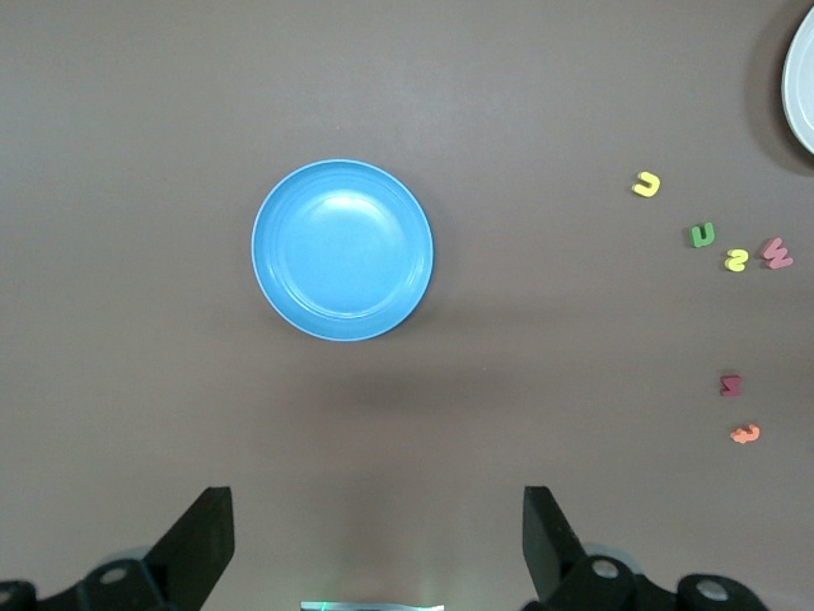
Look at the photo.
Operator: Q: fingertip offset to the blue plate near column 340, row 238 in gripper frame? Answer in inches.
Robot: left 2.7 inches, up 4.3 inches and forward 15.5 inches
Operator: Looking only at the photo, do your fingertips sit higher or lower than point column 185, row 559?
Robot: higher
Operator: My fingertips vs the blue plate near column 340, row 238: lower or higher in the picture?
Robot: lower
